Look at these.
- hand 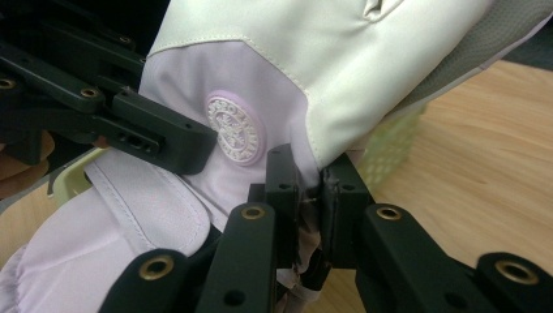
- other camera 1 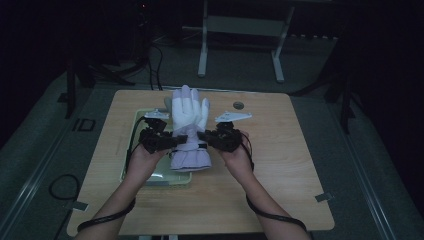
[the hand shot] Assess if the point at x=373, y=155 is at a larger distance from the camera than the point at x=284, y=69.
Yes.
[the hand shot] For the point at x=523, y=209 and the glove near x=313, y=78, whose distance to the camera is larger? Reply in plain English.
Comparing the glove near x=313, y=78 and the point at x=523, y=209, the more distant object is the point at x=523, y=209.
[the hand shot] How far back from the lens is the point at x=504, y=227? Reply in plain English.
The camera depth at the point at x=504, y=227 is 22.9cm.
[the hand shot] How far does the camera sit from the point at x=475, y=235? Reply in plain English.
The point at x=475, y=235 appears at a camera distance of 23.0cm.
